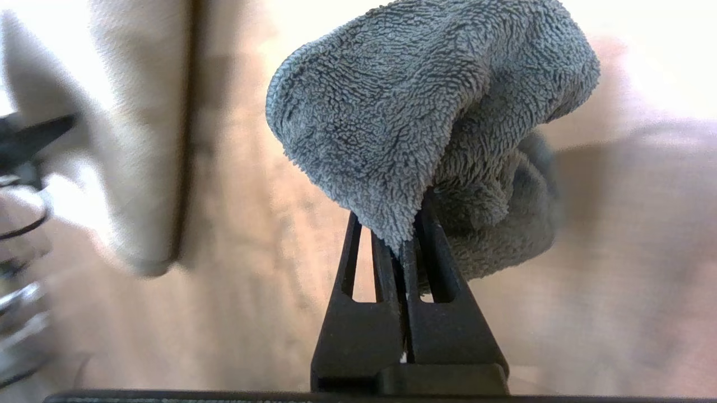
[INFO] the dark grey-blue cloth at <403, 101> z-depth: 104 mm
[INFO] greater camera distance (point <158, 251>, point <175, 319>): Point <175, 319>
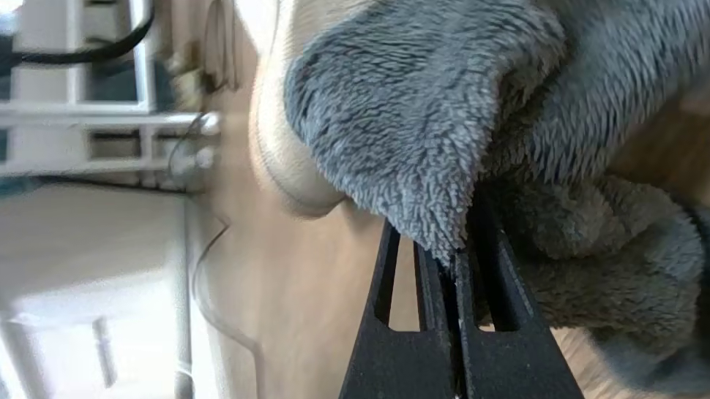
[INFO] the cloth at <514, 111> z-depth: 110 mm
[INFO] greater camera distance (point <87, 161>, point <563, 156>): Point <87, 161>
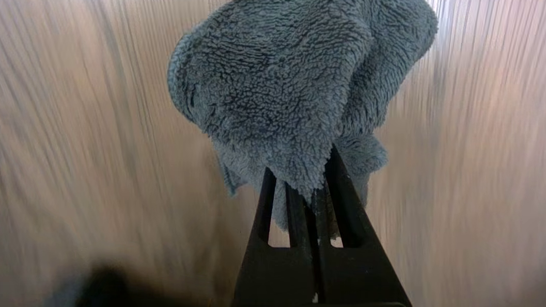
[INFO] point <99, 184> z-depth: 489 mm
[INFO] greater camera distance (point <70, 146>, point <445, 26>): Point <70, 146>
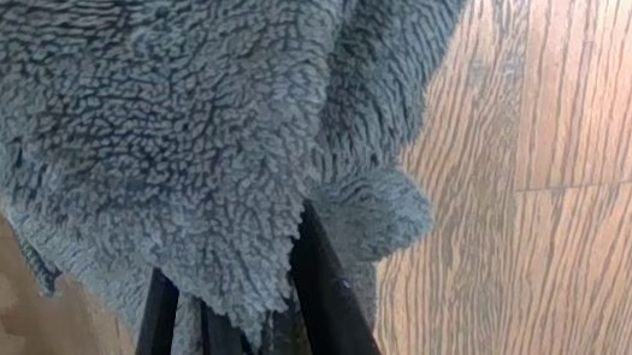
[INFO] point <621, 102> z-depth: 487 mm
